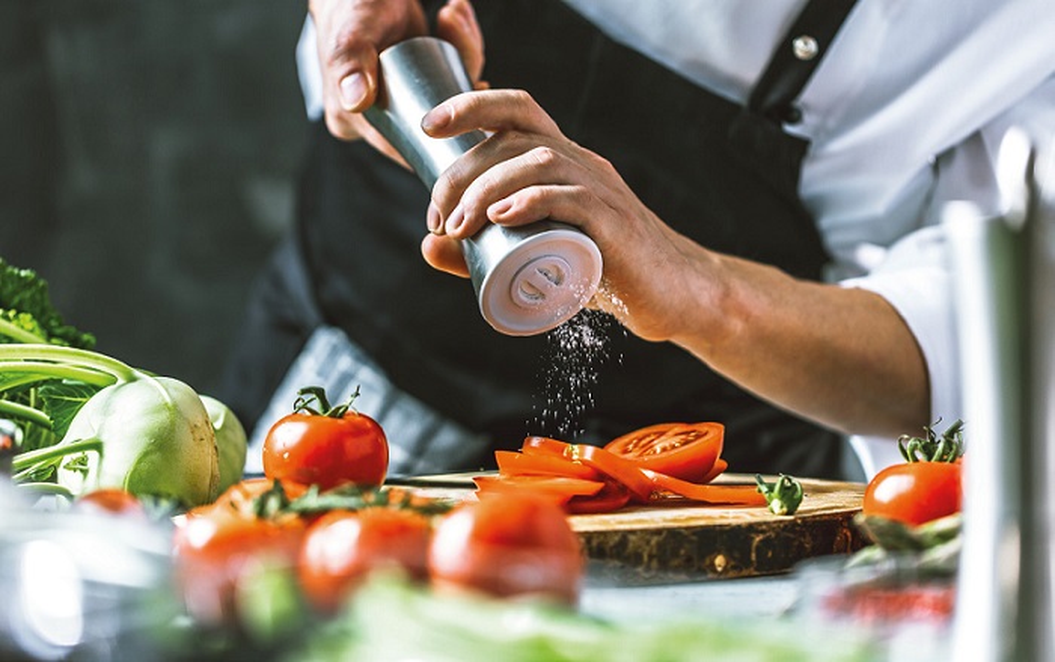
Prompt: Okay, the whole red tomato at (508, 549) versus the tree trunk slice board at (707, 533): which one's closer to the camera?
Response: The whole red tomato.

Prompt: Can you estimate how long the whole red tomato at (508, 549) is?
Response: 6.2 centimetres.

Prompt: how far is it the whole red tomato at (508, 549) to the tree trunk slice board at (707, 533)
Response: 29.4 centimetres.

